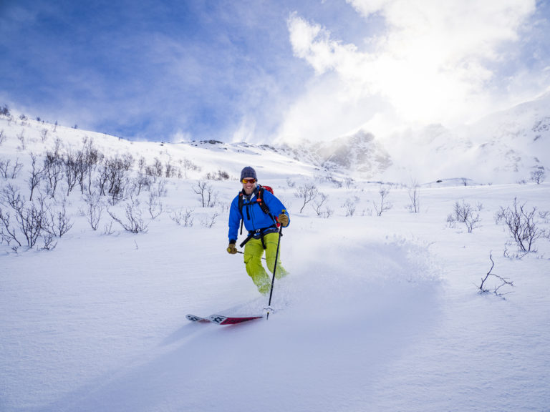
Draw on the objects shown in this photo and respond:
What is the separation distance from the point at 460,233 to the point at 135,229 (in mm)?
7456

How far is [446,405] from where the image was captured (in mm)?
1245

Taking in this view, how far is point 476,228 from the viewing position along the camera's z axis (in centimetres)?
579

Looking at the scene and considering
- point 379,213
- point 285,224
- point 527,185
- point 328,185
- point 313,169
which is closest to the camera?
point 285,224

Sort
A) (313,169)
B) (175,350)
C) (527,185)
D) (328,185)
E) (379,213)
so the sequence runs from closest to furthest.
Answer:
(175,350), (379,213), (527,185), (328,185), (313,169)

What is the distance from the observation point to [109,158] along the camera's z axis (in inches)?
803

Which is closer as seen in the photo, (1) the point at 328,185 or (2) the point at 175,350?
(2) the point at 175,350

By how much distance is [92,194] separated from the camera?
941cm

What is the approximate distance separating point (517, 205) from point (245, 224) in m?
11.3

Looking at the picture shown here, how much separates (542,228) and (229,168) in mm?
31241

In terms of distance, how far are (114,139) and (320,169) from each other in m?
40.2

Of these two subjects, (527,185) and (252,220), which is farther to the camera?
(527,185)

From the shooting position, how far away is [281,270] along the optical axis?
10.5ft

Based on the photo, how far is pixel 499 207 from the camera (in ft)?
30.2

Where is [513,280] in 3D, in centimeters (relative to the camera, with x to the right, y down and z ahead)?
(263, 83, 248)

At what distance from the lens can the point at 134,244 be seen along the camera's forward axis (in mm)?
4590

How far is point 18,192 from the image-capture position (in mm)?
7852

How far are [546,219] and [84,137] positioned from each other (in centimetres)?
3226

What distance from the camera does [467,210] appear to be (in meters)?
8.02

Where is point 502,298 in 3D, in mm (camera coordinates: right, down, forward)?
(2159, 881, 2133)

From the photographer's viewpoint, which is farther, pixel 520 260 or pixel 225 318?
pixel 520 260

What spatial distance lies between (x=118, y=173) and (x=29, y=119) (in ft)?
73.7

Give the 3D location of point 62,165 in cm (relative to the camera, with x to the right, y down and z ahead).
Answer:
(-1084, -206, 1146)
